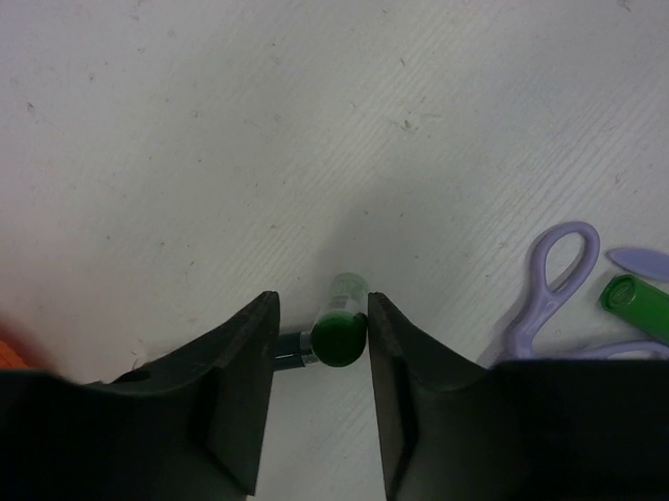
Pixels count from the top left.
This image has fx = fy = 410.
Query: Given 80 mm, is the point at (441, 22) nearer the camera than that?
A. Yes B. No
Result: B
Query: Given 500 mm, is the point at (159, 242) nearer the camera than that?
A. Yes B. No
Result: A
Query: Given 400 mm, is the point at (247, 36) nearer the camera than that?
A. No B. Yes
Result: B
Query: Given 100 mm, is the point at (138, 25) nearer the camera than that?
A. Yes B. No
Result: B
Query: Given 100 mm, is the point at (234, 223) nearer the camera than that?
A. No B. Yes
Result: A
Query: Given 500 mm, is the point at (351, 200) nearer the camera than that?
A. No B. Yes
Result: B
